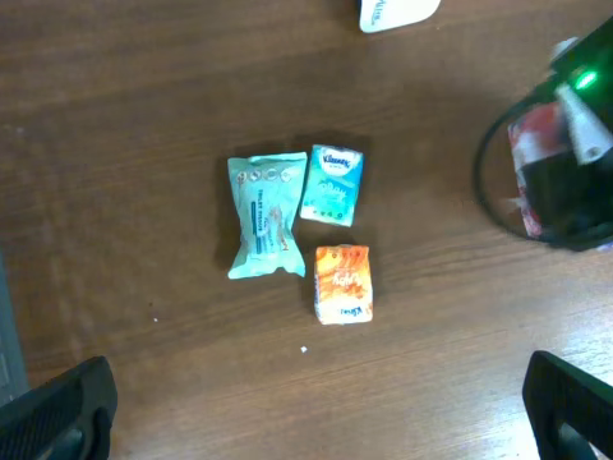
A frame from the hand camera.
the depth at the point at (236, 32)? 45.2 cm.
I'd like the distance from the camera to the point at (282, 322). 42.7 cm.
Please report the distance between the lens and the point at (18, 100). 43.9 cm.
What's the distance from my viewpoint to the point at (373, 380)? 42.4 cm.
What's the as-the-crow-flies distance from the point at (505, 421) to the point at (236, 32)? 50.4 cm.
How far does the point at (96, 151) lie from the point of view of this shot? 43.6 cm.
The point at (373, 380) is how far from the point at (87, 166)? 36.8 cm.
